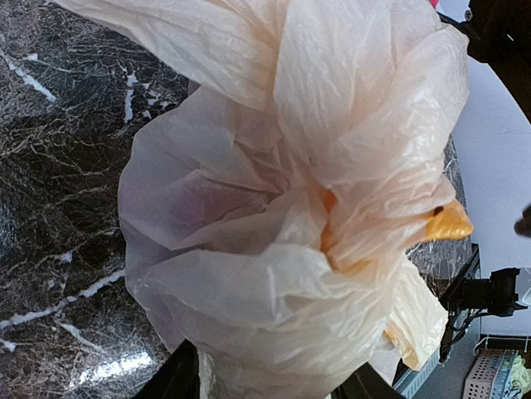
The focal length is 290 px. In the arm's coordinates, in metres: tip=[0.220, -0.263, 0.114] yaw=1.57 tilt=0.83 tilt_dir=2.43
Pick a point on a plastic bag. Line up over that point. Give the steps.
Plastic bag: at (319, 228)
Going straight down, the gripper lands at: (174, 306)
Gap right in the picture ≈ -0.021 m, ignoring height (the point only appears right of the landing spot because of the viewpoint)
Gap up in the picture ≈ 0.041 m
Picture right, in the arm's axes = (cos(yaw), sin(yaw)) = (cos(1.57), sin(1.57)) = (0.001, 1.000)
Picture up, in the arm's axes = (-sin(yaw), cos(yaw)) = (-1.000, 0.001)
Move = gap right * picture right + gap up * picture up = -0.021 * (0.001, 1.000) + 0.041 * (-1.000, 0.001) = (-0.041, -0.021) m
Goal = tip + move = (0.220, -0.263) + (-0.041, -0.021) = (0.179, -0.284) m
Distance to move = sqrt((-0.041)^2 + (-0.021)^2) = 0.046 m
Lined up to begin with (within 0.02 m)? 0.046 >= 0.02, so no
